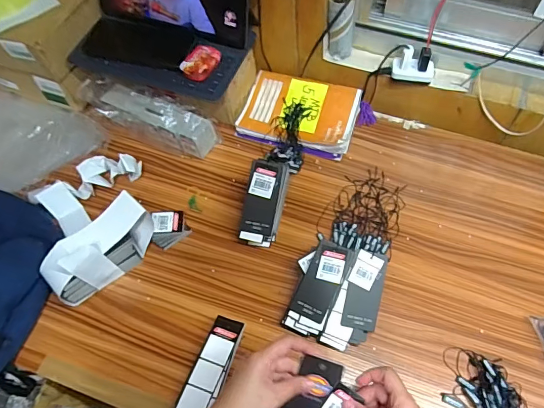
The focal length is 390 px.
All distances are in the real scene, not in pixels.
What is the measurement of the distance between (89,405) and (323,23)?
722 mm

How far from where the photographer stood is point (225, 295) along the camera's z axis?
0.593m

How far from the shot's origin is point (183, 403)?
0.488m

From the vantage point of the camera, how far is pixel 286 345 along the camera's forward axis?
41.4cm

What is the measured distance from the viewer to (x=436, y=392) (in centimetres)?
48.9

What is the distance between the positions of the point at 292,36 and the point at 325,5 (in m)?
0.090

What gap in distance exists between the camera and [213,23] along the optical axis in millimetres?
684

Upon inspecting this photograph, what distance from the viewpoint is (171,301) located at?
59.6cm

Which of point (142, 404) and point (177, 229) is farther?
point (177, 229)

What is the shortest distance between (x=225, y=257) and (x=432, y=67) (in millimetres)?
473

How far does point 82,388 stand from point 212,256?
244mm

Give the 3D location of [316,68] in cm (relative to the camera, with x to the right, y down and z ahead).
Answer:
(8.7, -25.4, 75.0)

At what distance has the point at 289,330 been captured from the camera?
0.548 m

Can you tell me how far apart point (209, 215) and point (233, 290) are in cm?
13.7

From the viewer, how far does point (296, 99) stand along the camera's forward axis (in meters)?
0.752

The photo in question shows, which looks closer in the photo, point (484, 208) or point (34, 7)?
point (484, 208)

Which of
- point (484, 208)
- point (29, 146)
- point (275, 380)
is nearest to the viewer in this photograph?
point (275, 380)

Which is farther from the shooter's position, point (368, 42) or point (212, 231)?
point (368, 42)

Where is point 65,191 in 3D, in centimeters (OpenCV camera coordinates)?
(-32.7, -1.7, 67.8)

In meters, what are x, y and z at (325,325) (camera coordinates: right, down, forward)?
(0.075, 0.169, 0.530)

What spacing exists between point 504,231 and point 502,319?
15.5cm

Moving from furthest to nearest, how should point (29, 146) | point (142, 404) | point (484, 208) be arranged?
point (29, 146)
point (484, 208)
point (142, 404)

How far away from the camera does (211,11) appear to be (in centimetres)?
67.3
